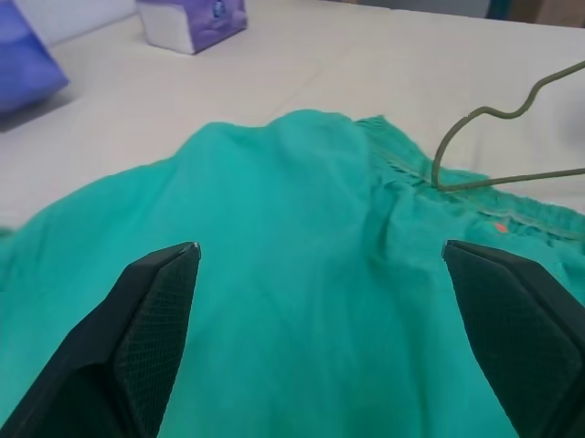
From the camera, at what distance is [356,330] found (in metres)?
0.169

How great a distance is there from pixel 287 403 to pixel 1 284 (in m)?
0.159

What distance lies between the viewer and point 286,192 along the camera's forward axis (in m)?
0.226

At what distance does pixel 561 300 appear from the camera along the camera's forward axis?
0.066 m

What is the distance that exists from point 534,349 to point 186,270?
0.258ft

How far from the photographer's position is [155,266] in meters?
0.078

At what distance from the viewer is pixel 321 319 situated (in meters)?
0.169

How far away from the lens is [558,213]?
0.234 meters

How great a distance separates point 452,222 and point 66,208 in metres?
0.233

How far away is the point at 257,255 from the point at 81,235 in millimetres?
110

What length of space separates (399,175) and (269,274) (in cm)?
13.2

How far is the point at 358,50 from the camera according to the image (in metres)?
0.434

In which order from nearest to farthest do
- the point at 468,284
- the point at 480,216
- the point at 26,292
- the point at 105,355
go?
1. the point at 105,355
2. the point at 468,284
3. the point at 26,292
4. the point at 480,216

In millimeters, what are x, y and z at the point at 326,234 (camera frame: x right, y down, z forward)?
(18, 8, 196)

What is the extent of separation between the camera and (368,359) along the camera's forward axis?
16.0cm

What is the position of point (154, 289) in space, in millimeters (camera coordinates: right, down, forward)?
(-28, 14, 72)

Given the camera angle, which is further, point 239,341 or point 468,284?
point 239,341

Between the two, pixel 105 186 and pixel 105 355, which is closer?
pixel 105 355

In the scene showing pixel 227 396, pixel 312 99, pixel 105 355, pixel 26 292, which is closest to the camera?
pixel 105 355

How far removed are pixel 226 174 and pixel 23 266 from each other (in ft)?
0.412

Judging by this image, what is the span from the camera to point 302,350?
0.523 ft

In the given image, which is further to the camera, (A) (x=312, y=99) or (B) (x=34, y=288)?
(A) (x=312, y=99)

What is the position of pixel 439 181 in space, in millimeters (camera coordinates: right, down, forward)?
(106, -29, 260)
